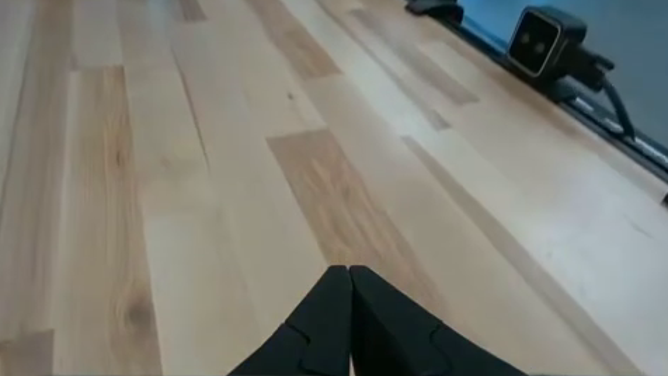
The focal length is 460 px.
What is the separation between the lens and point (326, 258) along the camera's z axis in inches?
9.52

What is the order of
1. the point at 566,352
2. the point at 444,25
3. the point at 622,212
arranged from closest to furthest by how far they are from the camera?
1. the point at 566,352
2. the point at 622,212
3. the point at 444,25

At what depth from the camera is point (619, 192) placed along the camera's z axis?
0.30m

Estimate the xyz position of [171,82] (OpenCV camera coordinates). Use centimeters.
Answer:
(-13.6, -8.9, 37.7)

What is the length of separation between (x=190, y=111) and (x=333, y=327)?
12.01 inches

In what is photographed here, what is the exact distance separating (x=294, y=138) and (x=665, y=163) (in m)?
0.25

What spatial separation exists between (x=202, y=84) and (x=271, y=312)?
9.09 inches

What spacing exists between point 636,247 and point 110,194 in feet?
1.01

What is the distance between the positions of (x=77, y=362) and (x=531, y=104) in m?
0.36

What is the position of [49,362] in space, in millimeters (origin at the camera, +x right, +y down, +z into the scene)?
(-124, 76, 186)

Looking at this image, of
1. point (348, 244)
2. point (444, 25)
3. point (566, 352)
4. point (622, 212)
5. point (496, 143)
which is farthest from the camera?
point (444, 25)

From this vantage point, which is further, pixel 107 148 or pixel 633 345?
pixel 107 148

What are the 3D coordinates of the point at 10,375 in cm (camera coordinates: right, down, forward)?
(-13.8, 8.0, 18.0)

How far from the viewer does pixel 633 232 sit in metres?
0.27

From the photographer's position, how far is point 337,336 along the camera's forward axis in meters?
0.07

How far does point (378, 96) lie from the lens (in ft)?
1.24

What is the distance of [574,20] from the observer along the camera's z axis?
1.235ft

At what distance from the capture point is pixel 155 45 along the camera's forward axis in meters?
0.43

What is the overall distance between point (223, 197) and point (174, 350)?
103mm

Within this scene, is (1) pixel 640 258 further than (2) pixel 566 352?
Yes

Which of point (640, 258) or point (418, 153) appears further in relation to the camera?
point (418, 153)

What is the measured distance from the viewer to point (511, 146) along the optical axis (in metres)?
0.33

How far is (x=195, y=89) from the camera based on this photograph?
371 mm
